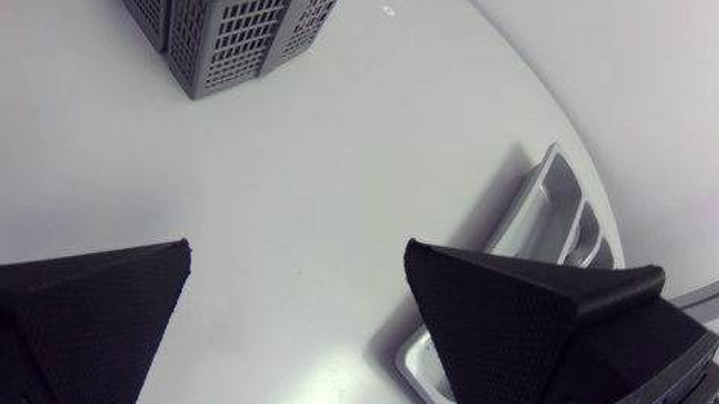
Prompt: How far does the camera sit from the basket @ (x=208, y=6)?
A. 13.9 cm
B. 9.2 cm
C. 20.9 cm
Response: C. 20.9 cm

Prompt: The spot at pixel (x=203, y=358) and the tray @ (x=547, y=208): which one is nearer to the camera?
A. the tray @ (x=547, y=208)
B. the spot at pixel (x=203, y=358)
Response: B. the spot at pixel (x=203, y=358)

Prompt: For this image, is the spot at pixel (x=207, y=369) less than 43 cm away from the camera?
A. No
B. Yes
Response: B. Yes

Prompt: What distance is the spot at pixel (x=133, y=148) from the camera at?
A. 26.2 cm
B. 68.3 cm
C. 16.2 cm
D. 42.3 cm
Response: A. 26.2 cm

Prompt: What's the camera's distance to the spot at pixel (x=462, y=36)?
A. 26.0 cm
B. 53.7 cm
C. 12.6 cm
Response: B. 53.7 cm

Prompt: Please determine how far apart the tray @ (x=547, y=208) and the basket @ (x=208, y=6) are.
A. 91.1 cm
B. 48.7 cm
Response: B. 48.7 cm

